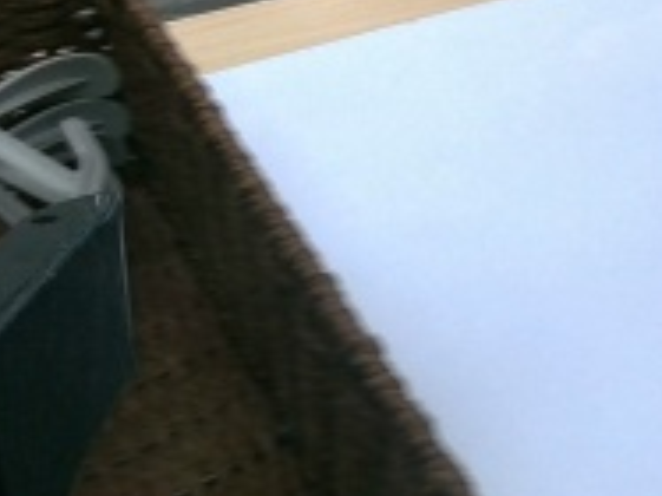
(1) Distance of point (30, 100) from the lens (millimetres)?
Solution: Roughly 329 millimetres.
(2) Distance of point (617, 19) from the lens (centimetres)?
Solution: 53.8 centimetres, roughly.
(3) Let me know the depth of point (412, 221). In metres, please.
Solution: Roughly 0.391 metres.
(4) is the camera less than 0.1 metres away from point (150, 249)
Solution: no
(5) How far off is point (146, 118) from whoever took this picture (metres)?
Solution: I'd estimate 0.330 metres.
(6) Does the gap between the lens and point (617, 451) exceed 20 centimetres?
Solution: yes
